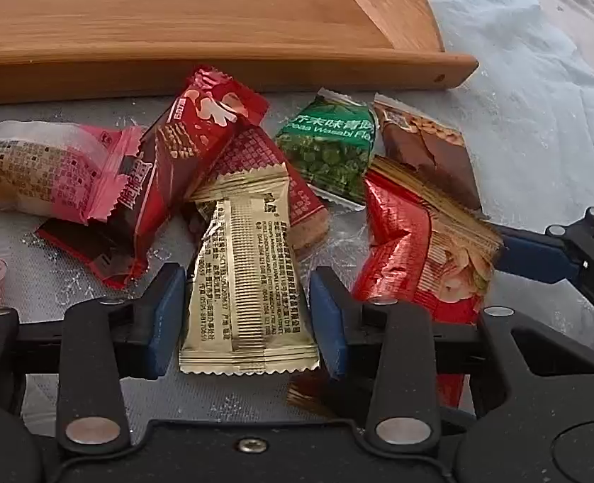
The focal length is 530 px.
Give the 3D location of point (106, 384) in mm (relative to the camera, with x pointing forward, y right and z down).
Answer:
(74, -28, 22)

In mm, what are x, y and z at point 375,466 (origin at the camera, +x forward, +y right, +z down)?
(60, 10, 28)

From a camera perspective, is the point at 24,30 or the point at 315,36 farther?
the point at 315,36

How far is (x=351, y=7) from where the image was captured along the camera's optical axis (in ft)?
1.063

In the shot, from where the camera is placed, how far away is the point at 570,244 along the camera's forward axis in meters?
0.193

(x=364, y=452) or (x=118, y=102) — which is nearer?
(x=364, y=452)

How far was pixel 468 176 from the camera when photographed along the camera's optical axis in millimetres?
249

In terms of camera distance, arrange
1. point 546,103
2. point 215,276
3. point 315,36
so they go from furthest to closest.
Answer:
1. point 546,103
2. point 315,36
3. point 215,276

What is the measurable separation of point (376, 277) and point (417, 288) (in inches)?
0.52

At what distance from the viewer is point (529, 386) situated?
0.239 feet

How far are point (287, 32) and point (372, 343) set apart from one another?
22.1 cm

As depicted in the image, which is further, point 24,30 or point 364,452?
point 24,30

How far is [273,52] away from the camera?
226mm

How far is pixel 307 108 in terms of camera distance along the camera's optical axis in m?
0.240

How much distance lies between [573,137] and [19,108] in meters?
0.351

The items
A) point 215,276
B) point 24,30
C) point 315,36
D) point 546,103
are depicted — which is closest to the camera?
point 215,276

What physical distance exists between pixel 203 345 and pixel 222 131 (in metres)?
0.082

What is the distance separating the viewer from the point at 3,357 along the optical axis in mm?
79

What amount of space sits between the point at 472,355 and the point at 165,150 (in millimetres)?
123

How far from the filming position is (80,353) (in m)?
0.081

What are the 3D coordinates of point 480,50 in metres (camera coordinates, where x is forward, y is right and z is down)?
(0.366, 0.141, -0.139)

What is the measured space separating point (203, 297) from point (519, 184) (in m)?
0.208

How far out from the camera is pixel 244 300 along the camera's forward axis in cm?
15.1
